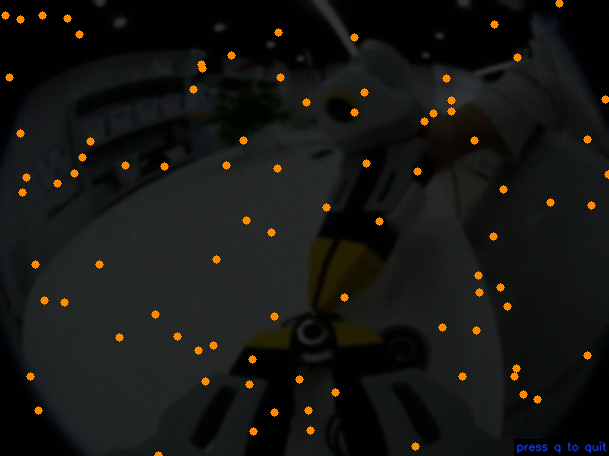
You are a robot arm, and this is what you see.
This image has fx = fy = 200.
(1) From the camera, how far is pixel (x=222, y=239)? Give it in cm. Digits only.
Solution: 26.2
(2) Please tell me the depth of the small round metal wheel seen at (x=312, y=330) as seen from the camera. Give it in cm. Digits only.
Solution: 12.0
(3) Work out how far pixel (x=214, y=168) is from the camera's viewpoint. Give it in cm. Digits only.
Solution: 71.3
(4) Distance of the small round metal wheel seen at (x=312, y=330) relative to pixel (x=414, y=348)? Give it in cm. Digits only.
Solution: 6.8
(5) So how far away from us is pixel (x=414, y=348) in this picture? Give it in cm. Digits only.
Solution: 9.8
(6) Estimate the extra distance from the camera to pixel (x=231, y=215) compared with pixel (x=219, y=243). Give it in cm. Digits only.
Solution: 6.9
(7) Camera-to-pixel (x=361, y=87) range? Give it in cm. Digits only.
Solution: 10.5
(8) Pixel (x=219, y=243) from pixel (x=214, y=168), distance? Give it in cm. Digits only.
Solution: 58.9
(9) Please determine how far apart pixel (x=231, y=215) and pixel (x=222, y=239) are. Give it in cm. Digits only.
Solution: 7.4
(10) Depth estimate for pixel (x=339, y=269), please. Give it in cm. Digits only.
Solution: 11.6
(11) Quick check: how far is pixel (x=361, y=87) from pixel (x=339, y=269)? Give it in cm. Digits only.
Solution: 11.9
